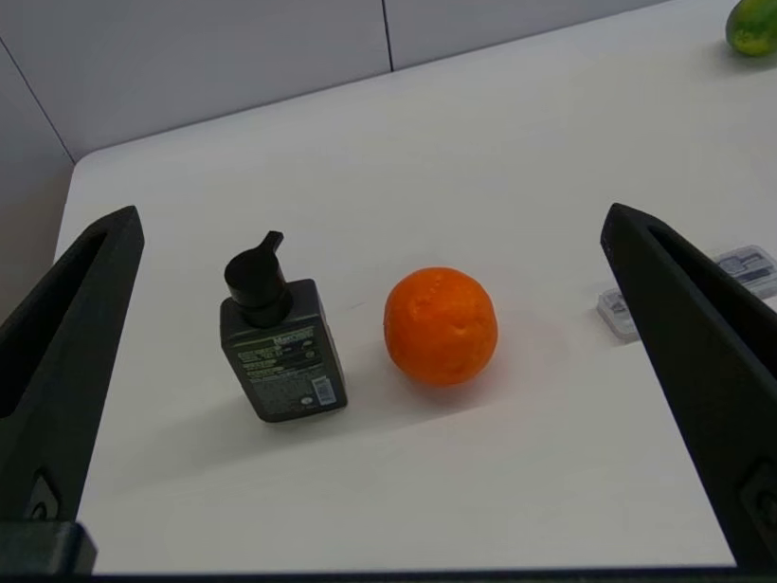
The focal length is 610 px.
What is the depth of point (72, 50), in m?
0.64
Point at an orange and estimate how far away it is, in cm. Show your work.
Location: (442, 326)
Endpoints: (436, 266), (446, 387)
Apparent size = sqrt((446 - 436)^2 + (387 - 266)^2) = 121 px
Physical size: about 7.9 cm
Distance = focal length * physical size / apparent size = 610 * 7.9 / 121 = 39.8 cm
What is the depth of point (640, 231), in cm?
10.9
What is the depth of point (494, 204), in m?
0.54
